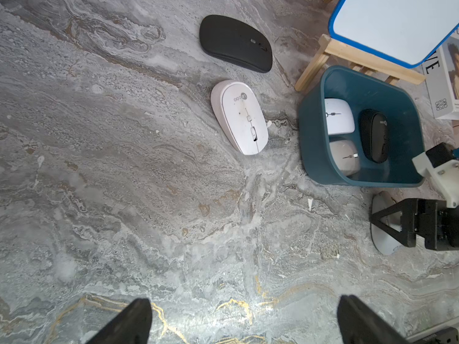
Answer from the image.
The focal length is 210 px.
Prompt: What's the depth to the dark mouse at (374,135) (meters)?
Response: Roughly 0.372 m from the viewpoint.

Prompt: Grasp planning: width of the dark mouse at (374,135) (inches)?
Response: 2.1 in or so.

